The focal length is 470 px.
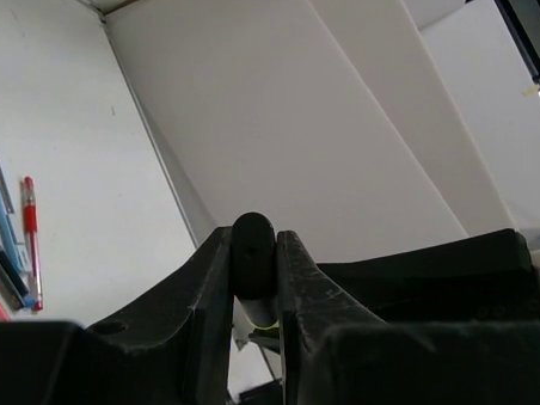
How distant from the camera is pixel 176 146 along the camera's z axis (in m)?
0.953

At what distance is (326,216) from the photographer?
91.3cm

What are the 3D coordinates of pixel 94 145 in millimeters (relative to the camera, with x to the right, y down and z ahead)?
(-256, -84, 682)

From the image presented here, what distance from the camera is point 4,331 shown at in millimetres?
35

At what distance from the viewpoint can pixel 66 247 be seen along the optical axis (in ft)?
1.739

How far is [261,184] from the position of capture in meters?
0.928

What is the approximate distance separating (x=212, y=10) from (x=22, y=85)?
0.483 m

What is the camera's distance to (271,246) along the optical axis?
12.7 cm

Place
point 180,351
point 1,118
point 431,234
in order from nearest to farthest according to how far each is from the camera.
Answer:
1. point 180,351
2. point 1,118
3. point 431,234

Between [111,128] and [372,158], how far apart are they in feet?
1.583

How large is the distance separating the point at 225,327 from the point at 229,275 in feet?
0.047

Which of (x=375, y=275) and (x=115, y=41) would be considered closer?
(x=375, y=275)

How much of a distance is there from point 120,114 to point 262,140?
276mm

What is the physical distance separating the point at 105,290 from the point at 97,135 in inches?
10.06

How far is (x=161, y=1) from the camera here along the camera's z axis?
964 millimetres

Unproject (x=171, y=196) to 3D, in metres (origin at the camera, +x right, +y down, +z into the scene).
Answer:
(-0.179, -0.011, 0.854)

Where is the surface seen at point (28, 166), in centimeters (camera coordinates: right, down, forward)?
(-27.3, -4.1, 52.6)

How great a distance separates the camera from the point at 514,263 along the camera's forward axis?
0.664 feet

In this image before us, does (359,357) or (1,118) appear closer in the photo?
(359,357)

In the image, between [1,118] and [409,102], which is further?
[409,102]

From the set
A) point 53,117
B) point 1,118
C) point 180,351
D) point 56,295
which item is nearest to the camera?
point 180,351

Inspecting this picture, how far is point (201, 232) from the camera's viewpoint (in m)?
0.928

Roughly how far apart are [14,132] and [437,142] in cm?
73.4
